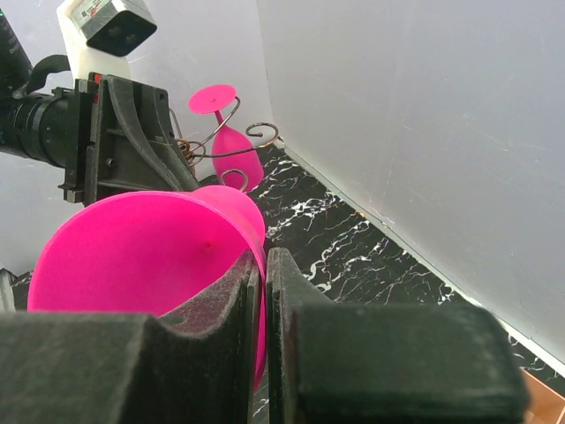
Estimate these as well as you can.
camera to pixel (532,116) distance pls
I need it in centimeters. Its depth is about 42.4 cm.
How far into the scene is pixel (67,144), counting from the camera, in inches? The camera is 10.0 in from pixel (67,144).
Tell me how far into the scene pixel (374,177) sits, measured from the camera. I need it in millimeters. Pixel (374,177) sits about 731 mm away.
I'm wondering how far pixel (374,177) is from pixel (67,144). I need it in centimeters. ~59.4 cm
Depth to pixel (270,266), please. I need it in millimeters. Pixel (270,266) sits about 118 mm away.
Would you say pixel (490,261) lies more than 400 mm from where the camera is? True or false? true
